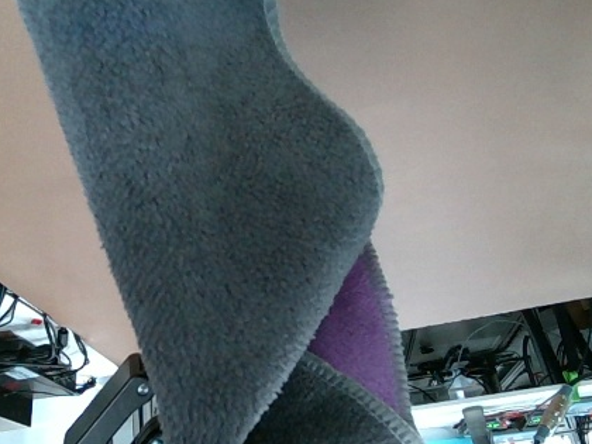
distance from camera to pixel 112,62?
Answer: 18.6 cm
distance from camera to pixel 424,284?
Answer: 101.2 cm
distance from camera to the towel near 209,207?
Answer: 17.3 cm
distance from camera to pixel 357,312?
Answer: 18.1 cm
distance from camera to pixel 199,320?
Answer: 14.8 cm
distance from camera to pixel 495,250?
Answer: 93.6 cm
